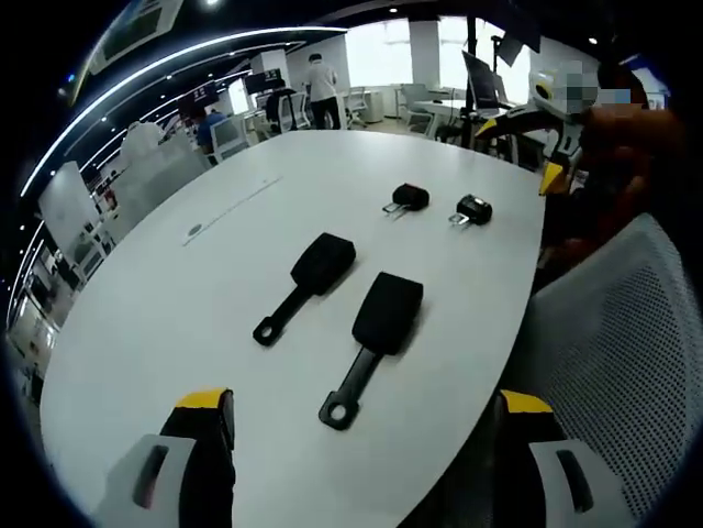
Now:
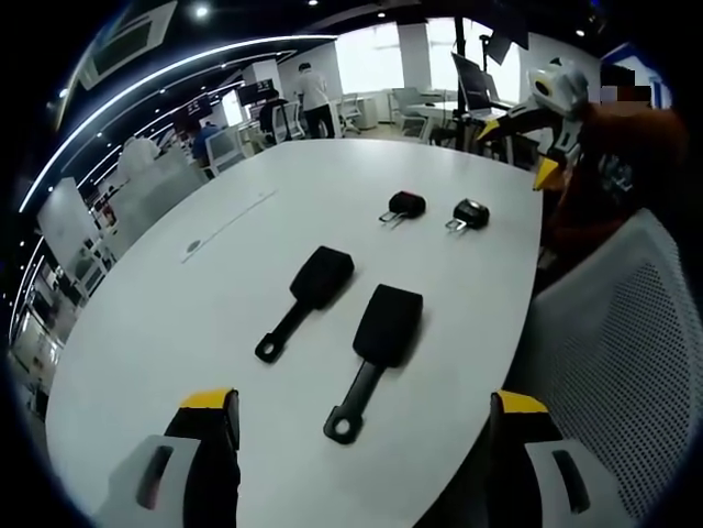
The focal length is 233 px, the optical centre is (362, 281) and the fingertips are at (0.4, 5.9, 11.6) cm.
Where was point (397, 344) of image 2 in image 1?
[396, 332]
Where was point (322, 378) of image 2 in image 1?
[319, 363]
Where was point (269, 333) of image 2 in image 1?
[268, 317]
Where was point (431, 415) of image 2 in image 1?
[428, 404]
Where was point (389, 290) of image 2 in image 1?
[390, 278]
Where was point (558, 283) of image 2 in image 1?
[558, 282]
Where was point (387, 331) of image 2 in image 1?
[386, 317]
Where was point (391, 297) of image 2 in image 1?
[392, 285]
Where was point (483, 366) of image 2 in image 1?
[481, 358]
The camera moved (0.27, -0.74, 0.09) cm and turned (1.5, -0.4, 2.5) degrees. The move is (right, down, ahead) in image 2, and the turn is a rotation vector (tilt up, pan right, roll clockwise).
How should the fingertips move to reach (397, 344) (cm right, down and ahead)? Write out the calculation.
Match in image 1: (396, 332)
Lens distortion: small
With the camera's turn undone = (396, 332) rotated by (-1.5, 0.4, -2.5) degrees = (400, 337)
Disparity in y = 337 - 344 = -7 px, too small to triangulate
Depth by eye ≈ 19.8 cm
Right of the camera ≈ 3.0 cm
Down from the camera ≈ 5.6 cm
Offset = (right, down, depth) - fingertips = (3.0, 5.6, 19.8) - (0.4, 5.9, 11.6) = (2.6, -0.3, 8.2) cm
Would the fingertips close on that exact spot? no
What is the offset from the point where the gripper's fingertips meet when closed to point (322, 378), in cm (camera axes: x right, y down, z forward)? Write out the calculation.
Match in image 1: (319, 363)
Lens distortion: small
With the camera's turn undone = (319, 363) rotated by (-1.5, 0.4, -2.5) degrees = (324, 372)
Disparity in y = 372 - 378 = -6 px, too small to triangulate
Depth by eye ≈ 20.9 cm
Right of the camera ≈ -3.9 cm
Down from the camera ≈ 9.4 cm
Offset = (right, down, depth) - fingertips = (-3.9, 9.4, 20.9) - (0.4, 5.9, 11.6) = (-4.3, 3.5, 9.3) cm
Would the fingertips close on that exact spot? no
